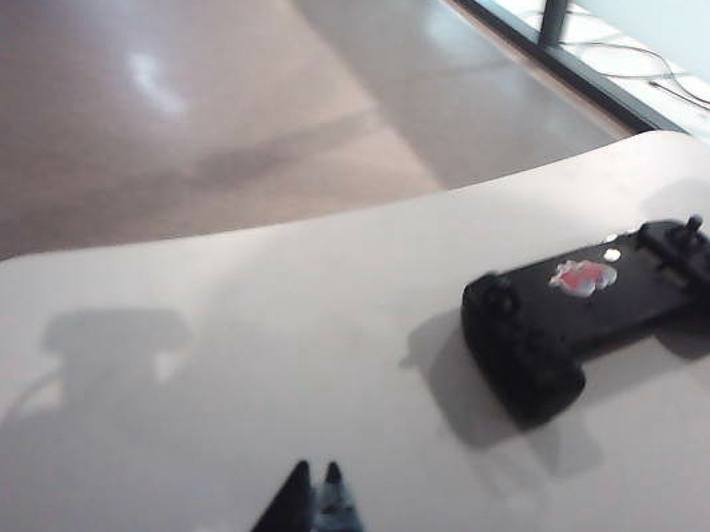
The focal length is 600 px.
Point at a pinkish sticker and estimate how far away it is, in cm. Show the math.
Pixel: (580, 280)
Edges: (555, 273), (609, 284)
Size in pixels = sqrt((609 - 555)**2 + (284 - 273)**2) = 55 px
Real size ~ 4.1 cm
Depth = focal length * real size / size in pixels = 600 * 4.1 / 55 = 44.7 cm
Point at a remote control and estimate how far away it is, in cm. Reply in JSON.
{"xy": [532, 320], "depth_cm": 42.4}
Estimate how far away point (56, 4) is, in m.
2.843
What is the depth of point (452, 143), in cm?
201.8
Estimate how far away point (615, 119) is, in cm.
212.5
